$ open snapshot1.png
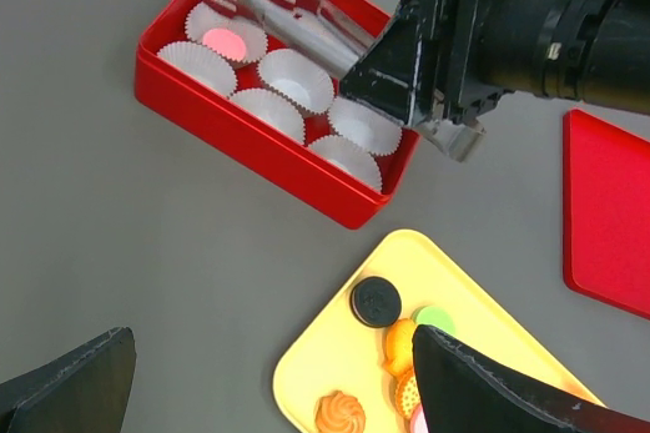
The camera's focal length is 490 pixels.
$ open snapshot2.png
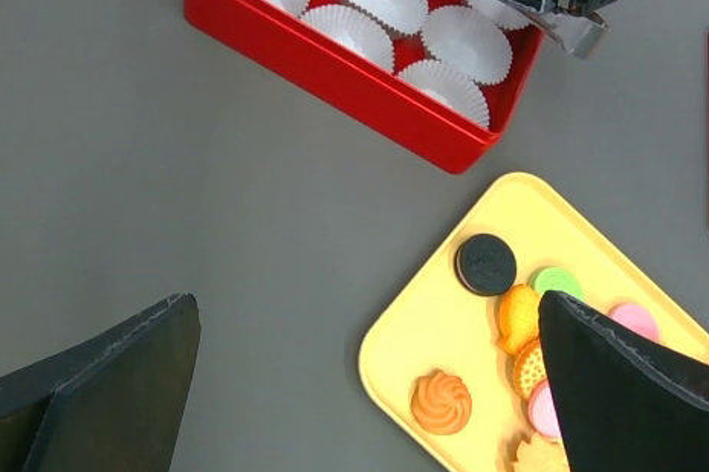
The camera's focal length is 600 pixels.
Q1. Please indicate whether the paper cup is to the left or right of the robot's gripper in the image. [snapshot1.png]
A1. left

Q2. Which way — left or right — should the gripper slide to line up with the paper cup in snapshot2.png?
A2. right

